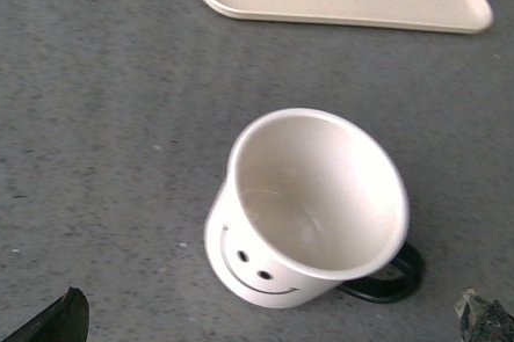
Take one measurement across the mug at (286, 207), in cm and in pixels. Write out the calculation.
Physical span ~ 10.6 cm
Edge pixels: (211, 212), (408, 201)
Span in pixels = sqrt((408 - 211)**2 + (212 - 201)**2) = 197 px
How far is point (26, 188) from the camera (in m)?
0.280
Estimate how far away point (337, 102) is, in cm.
37.2
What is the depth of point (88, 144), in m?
0.303
